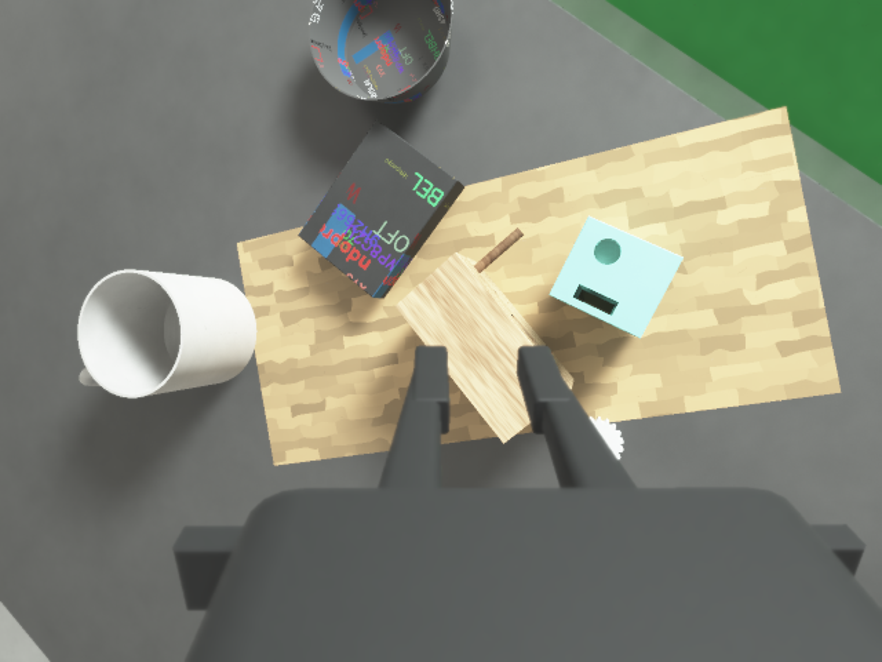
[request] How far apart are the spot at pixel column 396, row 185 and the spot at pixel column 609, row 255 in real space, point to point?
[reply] 0.181 m
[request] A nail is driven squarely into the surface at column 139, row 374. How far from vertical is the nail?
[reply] 90 deg
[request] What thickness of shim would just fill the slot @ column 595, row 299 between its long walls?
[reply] 0.010 m
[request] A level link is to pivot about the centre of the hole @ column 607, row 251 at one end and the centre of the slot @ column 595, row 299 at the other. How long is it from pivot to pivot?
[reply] 0.032 m
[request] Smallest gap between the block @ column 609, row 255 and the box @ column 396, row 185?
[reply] 0.107 m
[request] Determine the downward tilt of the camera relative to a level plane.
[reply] 75 deg
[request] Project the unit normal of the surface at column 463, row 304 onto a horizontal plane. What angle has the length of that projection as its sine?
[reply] 0 deg
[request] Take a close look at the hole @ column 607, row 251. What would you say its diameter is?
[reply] 0.017 m
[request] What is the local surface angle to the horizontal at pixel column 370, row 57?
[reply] 0 deg
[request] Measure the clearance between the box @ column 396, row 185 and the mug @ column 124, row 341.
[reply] 0.085 m
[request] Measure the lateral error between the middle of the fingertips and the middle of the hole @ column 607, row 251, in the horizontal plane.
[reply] 0.070 m
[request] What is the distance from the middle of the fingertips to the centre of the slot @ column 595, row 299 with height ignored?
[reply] 0.042 m
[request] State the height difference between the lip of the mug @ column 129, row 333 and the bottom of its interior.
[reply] 0.092 m
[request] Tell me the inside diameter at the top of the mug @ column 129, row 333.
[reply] 0.095 m
